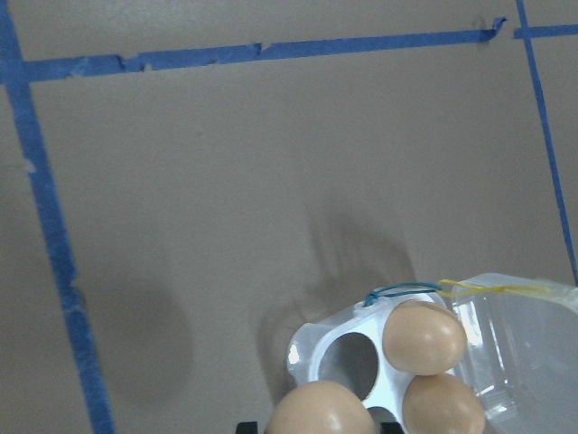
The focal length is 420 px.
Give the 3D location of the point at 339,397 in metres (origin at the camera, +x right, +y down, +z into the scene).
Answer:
(0.019, 0.069, 0.163)

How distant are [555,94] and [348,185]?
9.99 inches

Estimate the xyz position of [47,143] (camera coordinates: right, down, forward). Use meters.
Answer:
(-0.116, -0.036, 0.201)

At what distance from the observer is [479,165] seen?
0.336 meters

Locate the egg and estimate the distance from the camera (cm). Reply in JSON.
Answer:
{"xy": [321, 411], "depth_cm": 15.6}

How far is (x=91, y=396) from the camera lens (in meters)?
0.203

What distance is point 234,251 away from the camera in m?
0.241

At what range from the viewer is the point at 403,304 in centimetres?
24.9

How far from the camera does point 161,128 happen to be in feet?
0.741

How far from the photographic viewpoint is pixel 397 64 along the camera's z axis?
0.303 m

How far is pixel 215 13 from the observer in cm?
24.2

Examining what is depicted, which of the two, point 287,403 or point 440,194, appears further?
point 440,194

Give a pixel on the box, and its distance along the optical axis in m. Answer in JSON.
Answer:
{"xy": [312, 347], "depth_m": 0.234}

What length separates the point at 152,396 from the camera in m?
0.217

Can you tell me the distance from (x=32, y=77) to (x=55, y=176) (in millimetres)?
48

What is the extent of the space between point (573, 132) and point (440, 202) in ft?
0.624

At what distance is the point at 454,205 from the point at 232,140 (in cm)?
18.2

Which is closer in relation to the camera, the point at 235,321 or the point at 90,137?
the point at 90,137

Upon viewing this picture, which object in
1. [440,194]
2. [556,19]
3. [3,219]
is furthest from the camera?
[556,19]
